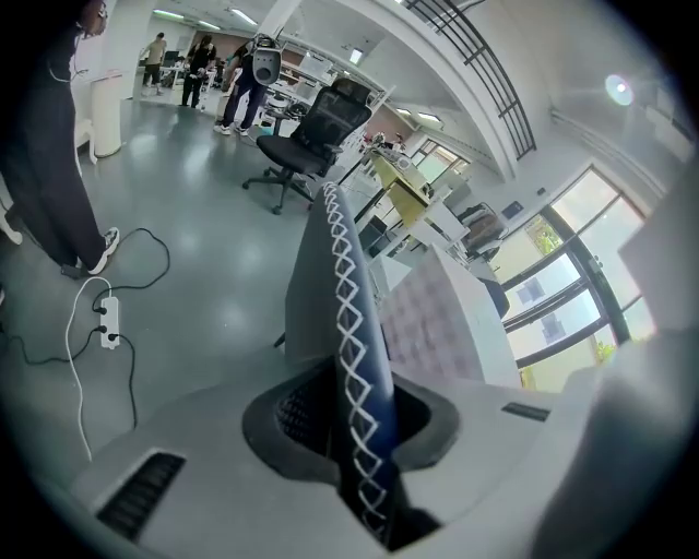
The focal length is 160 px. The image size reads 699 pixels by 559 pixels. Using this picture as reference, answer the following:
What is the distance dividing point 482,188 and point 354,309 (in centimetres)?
520.6

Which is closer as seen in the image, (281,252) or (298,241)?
(281,252)

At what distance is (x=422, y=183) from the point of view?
1.201m

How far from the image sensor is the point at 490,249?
104.10 inches

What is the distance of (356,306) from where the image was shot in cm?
7.6

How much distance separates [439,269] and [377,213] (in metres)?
2.322

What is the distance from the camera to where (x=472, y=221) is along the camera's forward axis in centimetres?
295.8

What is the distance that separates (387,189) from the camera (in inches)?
47.15

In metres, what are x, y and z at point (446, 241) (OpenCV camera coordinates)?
(0.590, -0.236, 0.904)

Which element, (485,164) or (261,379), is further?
(485,164)

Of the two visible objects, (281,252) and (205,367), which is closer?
(205,367)

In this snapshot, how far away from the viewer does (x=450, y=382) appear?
34.3cm

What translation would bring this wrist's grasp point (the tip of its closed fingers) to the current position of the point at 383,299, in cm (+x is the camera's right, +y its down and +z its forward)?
(12.8, 2.0, 52.0)

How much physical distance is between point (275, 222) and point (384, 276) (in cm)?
94.4

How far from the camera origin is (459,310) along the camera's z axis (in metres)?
0.378

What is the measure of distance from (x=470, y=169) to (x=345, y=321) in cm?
582.7

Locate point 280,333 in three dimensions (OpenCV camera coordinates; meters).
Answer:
(-0.360, 0.278, 0.810)

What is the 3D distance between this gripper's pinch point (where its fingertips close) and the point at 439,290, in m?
0.419

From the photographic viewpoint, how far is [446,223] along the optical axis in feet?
2.597

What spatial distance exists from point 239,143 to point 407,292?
254.1 centimetres

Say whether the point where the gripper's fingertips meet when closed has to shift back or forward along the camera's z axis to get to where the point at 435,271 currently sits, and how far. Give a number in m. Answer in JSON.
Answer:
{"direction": "forward", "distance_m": 0.357}

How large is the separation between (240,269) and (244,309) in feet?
0.830

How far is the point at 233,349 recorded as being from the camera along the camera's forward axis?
0.641 meters

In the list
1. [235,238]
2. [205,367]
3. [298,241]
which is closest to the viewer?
[205,367]

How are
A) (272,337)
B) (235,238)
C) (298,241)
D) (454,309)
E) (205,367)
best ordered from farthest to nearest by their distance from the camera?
(298,241)
(235,238)
(272,337)
(205,367)
(454,309)

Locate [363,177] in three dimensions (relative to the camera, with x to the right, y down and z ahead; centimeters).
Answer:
(31.0, -222.6, 320.8)

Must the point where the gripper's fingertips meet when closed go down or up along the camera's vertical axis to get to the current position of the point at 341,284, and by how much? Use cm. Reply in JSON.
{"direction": "up", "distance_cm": 5.2}
